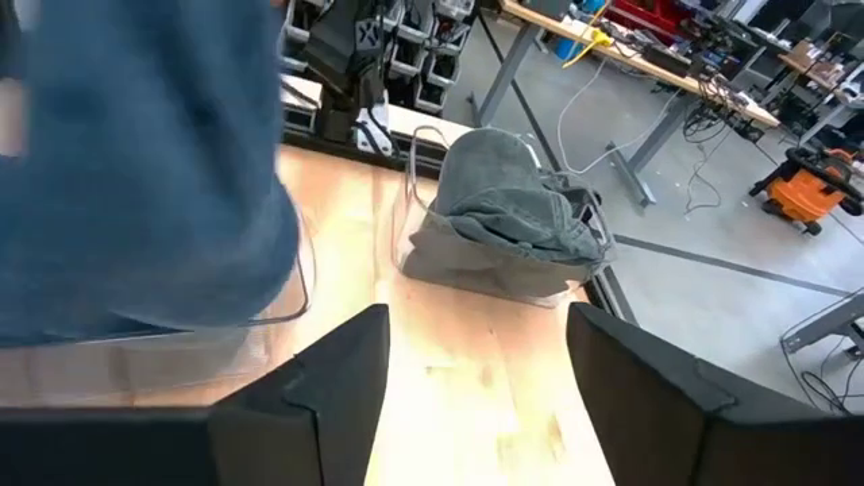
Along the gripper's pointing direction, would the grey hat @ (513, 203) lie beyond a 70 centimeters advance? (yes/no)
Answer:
no
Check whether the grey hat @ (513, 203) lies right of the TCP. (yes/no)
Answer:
yes
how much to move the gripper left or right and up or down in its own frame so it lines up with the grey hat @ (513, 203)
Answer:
7.3 centimeters right, 6.4 centimeters down
